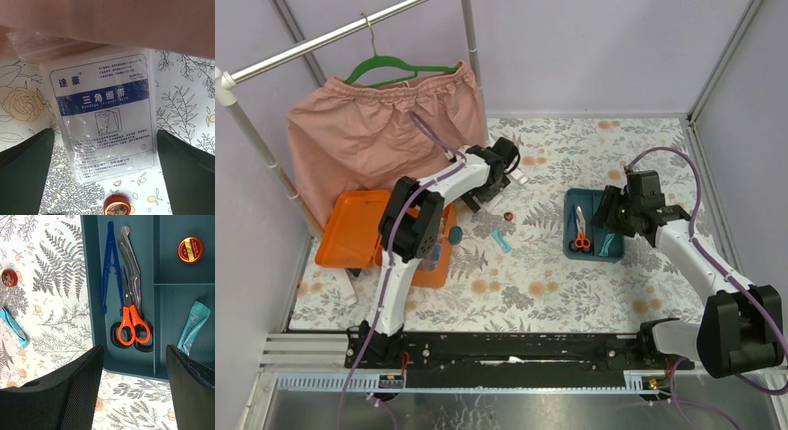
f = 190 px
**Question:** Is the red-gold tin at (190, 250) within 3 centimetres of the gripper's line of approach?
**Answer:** no

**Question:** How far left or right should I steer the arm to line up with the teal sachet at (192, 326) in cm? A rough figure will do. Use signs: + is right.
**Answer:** +6

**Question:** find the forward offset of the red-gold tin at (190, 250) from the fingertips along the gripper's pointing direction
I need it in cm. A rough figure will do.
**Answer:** 10

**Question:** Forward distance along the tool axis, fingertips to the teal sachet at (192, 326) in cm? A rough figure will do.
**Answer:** 5

